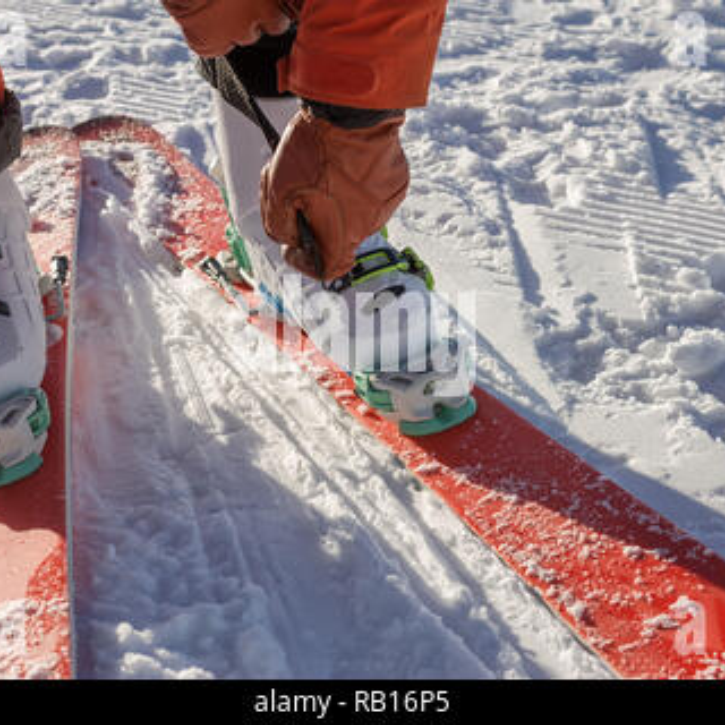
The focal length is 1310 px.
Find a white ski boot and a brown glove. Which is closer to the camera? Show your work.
White ski boot: pixel (352, 306), depth ~ 117.5 cm
Brown glove: pixel (331, 189), depth ~ 99.5 cm
Depths: 99.5 < 117.5
Closer to the camera: brown glove
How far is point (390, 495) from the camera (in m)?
1.179
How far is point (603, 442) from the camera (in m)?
1.249
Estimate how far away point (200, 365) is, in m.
1.334
